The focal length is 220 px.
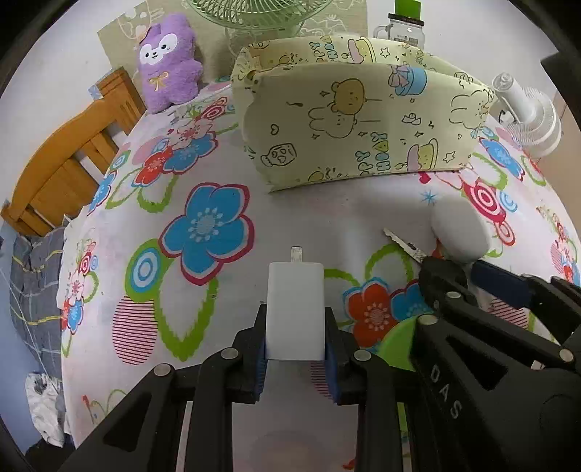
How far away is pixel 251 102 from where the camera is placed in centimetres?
9.7

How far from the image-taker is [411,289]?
0.127m

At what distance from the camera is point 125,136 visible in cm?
40.9

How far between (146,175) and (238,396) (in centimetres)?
27.1

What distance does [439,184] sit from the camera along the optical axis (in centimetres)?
16.3

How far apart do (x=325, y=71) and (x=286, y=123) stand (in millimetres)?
40

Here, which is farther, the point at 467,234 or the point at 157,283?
the point at 157,283

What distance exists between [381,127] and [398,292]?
0.351 feet

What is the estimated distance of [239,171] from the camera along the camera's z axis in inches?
7.56

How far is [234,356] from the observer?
2.81 inches

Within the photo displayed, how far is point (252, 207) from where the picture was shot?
170mm

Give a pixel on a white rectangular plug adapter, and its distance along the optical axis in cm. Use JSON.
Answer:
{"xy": [295, 312], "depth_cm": 9.2}

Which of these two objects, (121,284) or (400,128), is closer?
(400,128)

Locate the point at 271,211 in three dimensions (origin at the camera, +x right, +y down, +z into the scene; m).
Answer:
(-0.016, -0.032, 0.166)

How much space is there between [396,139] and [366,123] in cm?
3.0

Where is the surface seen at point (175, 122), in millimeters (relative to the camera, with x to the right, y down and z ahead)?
(-188, -210, 277)

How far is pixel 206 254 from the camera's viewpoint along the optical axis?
15.6 cm

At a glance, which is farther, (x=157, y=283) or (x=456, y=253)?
(x=157, y=283)
